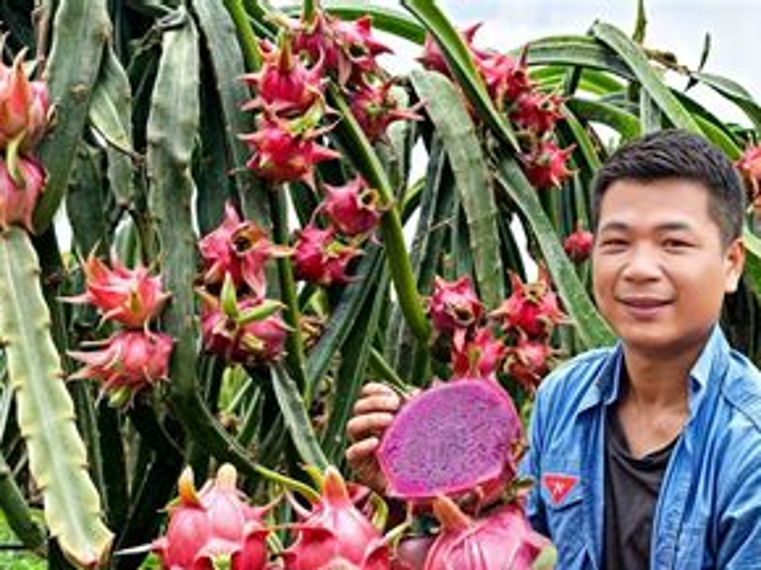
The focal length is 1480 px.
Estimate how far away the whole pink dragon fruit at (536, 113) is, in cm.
167.1
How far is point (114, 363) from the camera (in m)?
1.14
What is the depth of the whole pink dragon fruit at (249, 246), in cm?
121.0
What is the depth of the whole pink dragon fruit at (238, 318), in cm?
119.9
